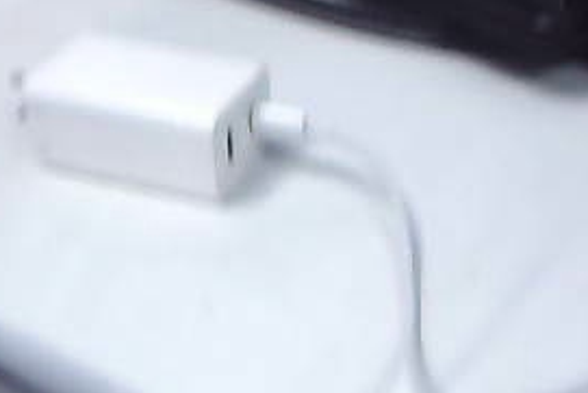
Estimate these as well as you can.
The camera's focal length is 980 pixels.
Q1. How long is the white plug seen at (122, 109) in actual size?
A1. roughly 7.6 cm

